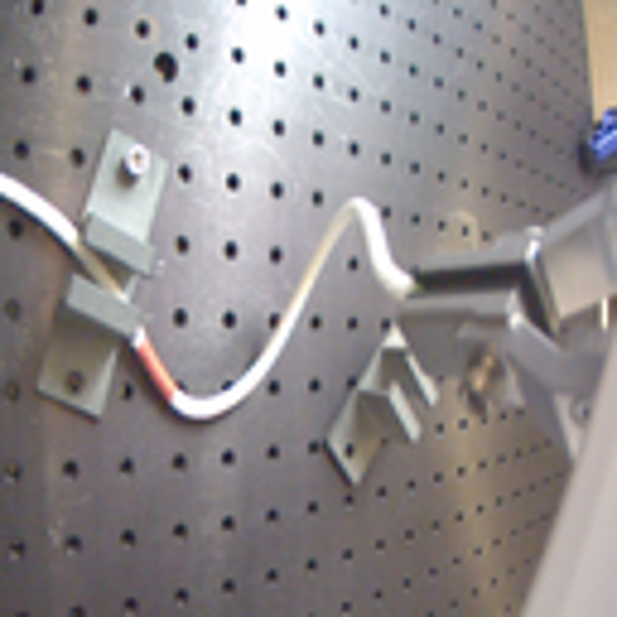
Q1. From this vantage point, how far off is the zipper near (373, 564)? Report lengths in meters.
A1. Zipper not visible.

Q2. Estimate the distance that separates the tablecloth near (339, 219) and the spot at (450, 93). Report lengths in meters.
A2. Not found.

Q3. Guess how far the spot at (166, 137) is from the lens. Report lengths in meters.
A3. ~0.221 meters.

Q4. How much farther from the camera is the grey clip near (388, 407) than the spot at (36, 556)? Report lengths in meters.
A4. ~0.080 meters.

